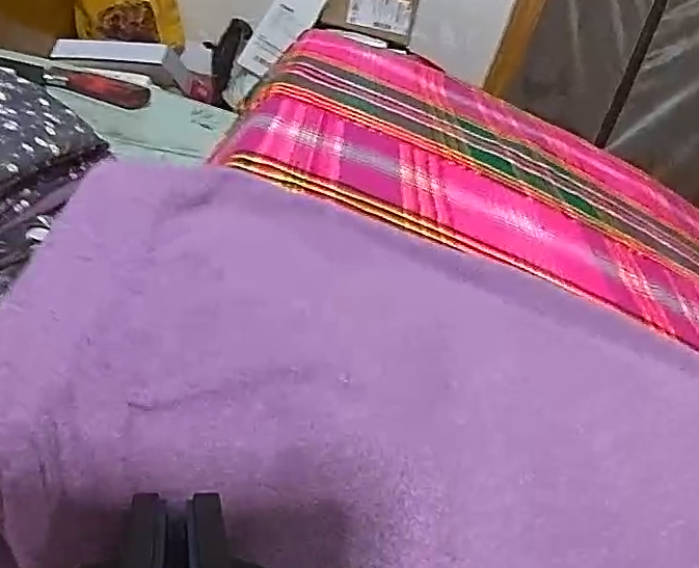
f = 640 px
The camera sees the surface at 599,52 at a depth of 1.63 m.
The surface at 280,547 sits 0.12 m from the camera.
The estimated distance from the surface at 381,408 to the surface at 599,52 is 1.78 m.
